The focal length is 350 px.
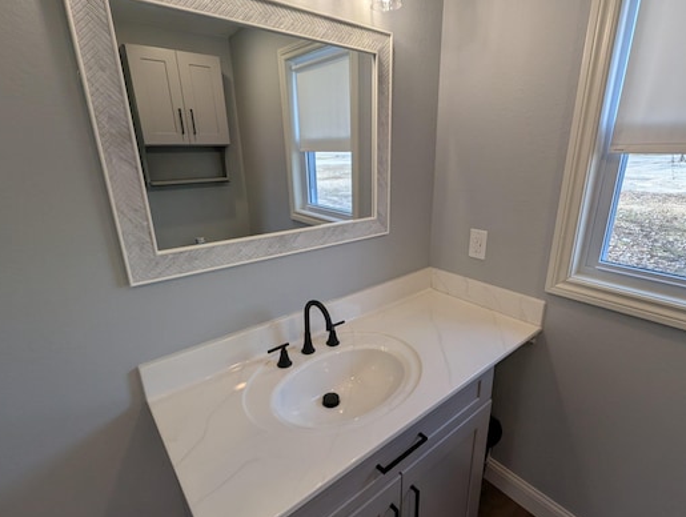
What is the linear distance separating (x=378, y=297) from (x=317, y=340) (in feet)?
1.15

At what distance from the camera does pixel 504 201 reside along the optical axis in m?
1.32

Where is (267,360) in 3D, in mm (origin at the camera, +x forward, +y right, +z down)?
(1143, -241, 332)

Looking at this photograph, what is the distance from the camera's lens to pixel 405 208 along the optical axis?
1482mm

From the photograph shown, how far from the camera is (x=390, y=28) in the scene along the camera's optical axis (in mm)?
1243

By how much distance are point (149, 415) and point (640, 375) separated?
4.93 ft

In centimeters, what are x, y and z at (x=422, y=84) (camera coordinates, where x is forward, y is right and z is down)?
(139, 32, -69)

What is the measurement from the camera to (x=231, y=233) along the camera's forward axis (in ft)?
3.47

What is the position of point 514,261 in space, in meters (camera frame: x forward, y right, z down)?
(1.33, 0.67, 0.02)

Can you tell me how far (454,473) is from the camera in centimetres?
116

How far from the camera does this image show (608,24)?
38.3 inches

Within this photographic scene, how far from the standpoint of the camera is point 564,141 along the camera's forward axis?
3.67ft

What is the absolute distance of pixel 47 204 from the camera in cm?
81

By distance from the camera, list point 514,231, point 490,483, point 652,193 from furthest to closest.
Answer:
point 490,483, point 514,231, point 652,193

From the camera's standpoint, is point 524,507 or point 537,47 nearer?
point 537,47

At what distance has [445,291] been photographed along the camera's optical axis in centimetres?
160

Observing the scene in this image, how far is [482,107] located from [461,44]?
26cm

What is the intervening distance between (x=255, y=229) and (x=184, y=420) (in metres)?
0.55

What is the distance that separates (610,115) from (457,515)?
1467mm

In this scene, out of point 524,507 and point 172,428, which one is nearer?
point 172,428

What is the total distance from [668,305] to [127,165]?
1.52 metres

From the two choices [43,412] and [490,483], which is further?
[490,483]

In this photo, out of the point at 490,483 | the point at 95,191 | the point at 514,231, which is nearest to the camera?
the point at 95,191
